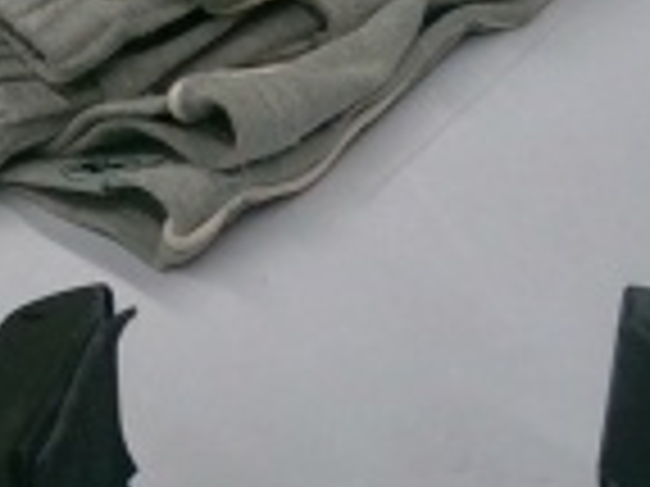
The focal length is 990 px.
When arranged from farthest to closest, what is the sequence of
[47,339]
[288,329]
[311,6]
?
[311,6] → [288,329] → [47,339]

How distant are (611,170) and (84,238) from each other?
0.112m

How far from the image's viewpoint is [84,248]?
0.203m

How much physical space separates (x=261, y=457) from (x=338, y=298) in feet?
0.128

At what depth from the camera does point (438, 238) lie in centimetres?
20.1

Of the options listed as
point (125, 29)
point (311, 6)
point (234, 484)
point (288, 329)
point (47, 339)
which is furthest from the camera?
point (311, 6)

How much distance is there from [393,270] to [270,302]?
2.5 cm

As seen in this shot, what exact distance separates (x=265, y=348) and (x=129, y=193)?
0.163ft

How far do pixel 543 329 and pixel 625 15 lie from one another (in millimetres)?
113

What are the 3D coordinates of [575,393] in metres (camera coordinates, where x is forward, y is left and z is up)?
(0.171, -0.043, -0.026)

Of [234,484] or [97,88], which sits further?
[97,88]

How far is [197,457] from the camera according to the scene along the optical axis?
6.42 inches

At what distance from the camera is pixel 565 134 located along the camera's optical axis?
22.4 cm

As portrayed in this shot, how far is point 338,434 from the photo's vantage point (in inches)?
6.54

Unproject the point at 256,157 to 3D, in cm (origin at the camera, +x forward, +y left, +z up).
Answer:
(19.6, 1.4, 1.7)

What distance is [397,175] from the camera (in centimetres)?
21.6

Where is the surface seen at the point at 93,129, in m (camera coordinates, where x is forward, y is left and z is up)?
(0.209, 0.049, 0.024)

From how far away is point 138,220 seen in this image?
8.06 inches

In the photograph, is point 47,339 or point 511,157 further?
point 511,157

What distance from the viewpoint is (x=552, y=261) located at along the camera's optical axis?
0.195 metres

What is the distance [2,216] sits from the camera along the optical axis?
211 millimetres

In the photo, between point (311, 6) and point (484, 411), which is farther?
point (311, 6)
